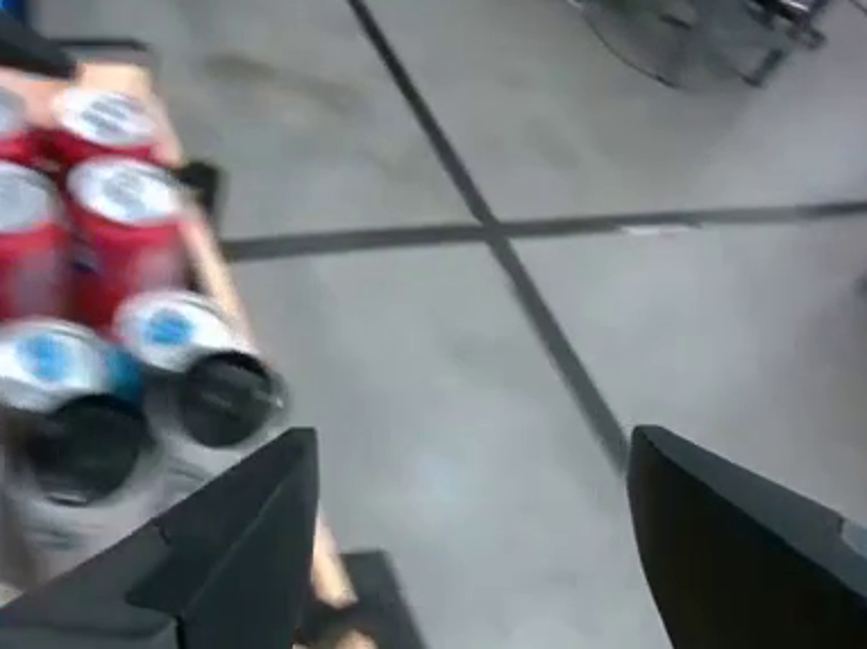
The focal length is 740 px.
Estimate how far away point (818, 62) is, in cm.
382.6
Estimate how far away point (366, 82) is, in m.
2.356
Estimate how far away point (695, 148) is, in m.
2.804
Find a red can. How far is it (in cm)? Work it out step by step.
Position in the image: (128, 205)
Edge pixels: (74, 243), (181, 241)
Size in pixels = sqrt((181 - 74)^2 + (243 - 241)^2) = 107 px
True size: about 6.1 cm
Distance = focal length * true size / size in pixels = 740 * 6.1 / 107 = 42.2 cm
